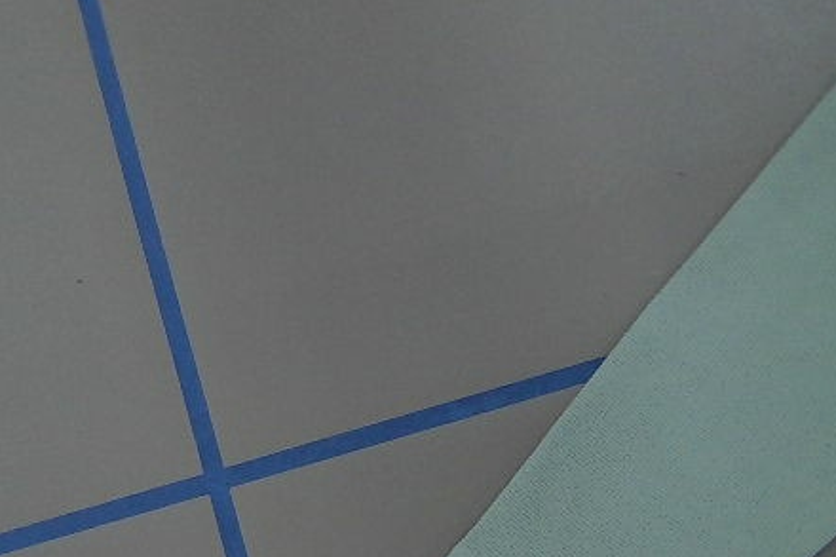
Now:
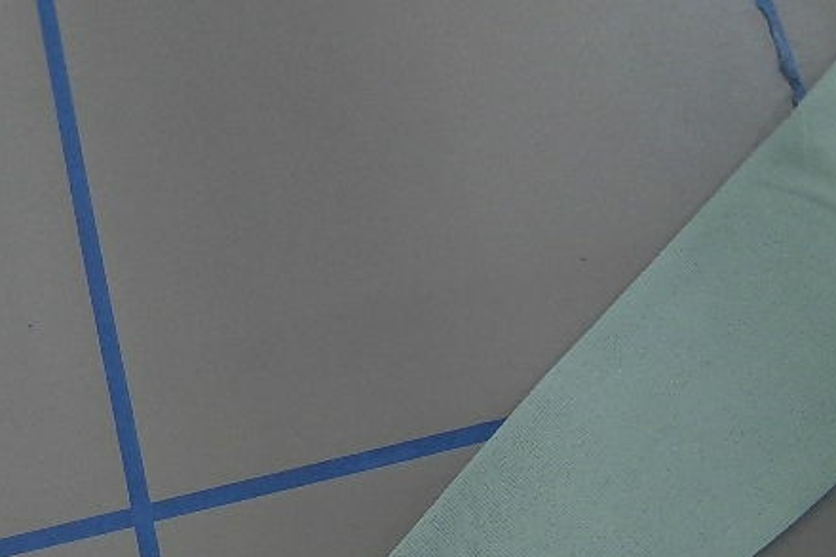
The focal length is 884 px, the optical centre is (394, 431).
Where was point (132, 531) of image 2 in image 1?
[207, 499]
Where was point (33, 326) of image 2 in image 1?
[82, 281]
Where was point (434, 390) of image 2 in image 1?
[523, 330]
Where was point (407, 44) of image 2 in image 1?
out of view
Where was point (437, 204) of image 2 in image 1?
[516, 122]
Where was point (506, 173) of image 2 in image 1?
[591, 83]
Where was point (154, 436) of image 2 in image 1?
[223, 395]
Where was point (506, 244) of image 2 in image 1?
[595, 163]
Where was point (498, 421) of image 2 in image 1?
[597, 360]
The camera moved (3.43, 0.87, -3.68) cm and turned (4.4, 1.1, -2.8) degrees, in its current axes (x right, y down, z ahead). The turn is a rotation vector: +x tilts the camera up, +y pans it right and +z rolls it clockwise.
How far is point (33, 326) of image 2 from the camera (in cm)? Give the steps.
In image 1: (82, 281)
Lens distortion: small
Without the rotation = (82, 281) rotated by (-4.4, -1.1, 2.8) degrees = (72, 334)
Parallax in x = 72 - 33 = 39 px
Pixels from centre = 72 - 394 = -322 px
Depth = (focal length * move right - pixels from centre * move ahead) / parallax = (884 * 3.43 - (-322) * (-3.68)) / 39 = (3032.12 - 1184.96) / 39 = 1847.16 / 39 = 47.4 cm
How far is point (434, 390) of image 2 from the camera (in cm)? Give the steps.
In image 1: (523, 330)
Lens distortion: small
Without the rotation = (523, 330) rotated by (-4.4, -1.1, 2.8) degrees = (508, 404)
Parallax in x = 508 - 434 = 74 px
Pixels from centre = 508 - 394 = 114 px
Depth = (focal length * move right - pixels from centre * move ahead) / parallax = (884 * 3.43 - 114 * (-3.68)) / 74 = (3032.12 - (-419.52)) / 74 = 3451.64 / 74 = 46.6 cm
